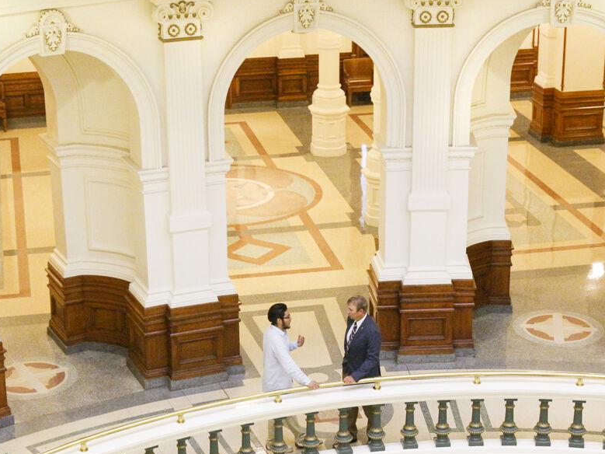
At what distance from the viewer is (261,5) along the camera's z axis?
1037 centimetres

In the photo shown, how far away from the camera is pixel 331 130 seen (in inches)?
691

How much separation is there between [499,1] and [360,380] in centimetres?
366

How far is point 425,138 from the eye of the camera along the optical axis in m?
10.9

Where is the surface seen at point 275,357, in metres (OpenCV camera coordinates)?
(-0.20, 0.96, 9.29)

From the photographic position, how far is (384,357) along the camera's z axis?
11436mm

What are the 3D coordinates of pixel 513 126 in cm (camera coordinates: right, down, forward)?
(313, -149, 1872)

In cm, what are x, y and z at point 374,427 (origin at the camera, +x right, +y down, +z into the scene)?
(53, 146, 921)

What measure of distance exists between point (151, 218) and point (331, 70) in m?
7.41

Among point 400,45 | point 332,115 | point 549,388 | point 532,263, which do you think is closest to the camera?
point 549,388

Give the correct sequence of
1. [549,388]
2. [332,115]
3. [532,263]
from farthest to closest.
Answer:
1. [332,115]
2. [532,263]
3. [549,388]

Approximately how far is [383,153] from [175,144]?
6.06ft

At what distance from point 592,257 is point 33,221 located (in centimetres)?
657

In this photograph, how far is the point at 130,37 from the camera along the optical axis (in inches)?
398

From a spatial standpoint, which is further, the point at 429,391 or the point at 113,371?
the point at 113,371

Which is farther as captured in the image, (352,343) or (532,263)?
(532,263)

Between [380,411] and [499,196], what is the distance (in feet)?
11.3

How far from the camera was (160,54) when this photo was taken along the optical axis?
10.2 meters

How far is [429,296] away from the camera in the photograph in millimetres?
11215

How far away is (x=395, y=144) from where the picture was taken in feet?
36.0

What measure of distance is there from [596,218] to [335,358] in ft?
16.3

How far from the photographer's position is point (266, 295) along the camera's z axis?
12.9 m

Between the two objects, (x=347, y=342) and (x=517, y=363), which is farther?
(x=517, y=363)
